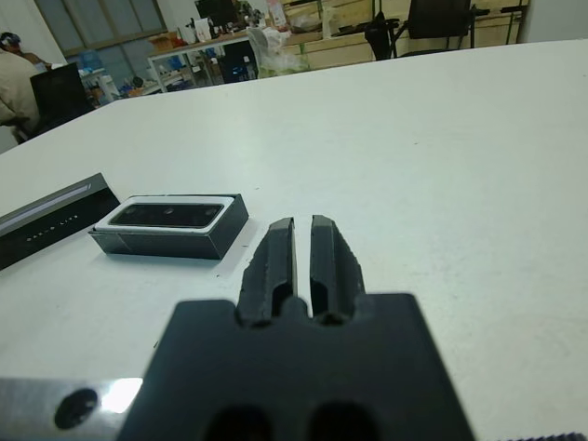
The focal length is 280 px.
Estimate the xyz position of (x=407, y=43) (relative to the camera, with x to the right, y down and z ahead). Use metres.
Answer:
(0.876, -1.372, 2.174)

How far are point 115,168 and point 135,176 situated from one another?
2.44 inches

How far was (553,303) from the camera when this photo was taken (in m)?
0.115

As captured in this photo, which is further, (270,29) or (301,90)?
(270,29)

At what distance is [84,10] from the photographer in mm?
3550

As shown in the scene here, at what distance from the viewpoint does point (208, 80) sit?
438.5 cm

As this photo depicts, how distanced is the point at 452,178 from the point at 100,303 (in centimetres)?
25.8

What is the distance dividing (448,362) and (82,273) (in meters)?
0.239

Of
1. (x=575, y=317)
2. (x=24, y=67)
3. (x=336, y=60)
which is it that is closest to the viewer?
(x=575, y=317)

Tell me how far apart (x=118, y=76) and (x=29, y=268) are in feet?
16.294

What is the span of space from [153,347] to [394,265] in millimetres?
135

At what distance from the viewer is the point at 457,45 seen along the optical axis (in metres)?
2.048

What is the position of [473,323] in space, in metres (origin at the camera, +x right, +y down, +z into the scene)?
(0.079, 0.045, 0.117)

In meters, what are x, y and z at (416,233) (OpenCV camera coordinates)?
(0.076, 0.008, 0.168)

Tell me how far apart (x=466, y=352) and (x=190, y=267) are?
0.530 feet

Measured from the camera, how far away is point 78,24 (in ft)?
11.571

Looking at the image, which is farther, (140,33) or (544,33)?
(140,33)

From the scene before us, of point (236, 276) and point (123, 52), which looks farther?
point (123, 52)

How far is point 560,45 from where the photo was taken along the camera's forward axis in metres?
0.448

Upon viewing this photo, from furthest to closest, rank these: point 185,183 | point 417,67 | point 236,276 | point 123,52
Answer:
1. point 123,52
2. point 417,67
3. point 185,183
4. point 236,276

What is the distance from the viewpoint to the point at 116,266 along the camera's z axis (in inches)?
7.96

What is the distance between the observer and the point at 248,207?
0.763 feet

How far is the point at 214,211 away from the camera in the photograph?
0.635 ft
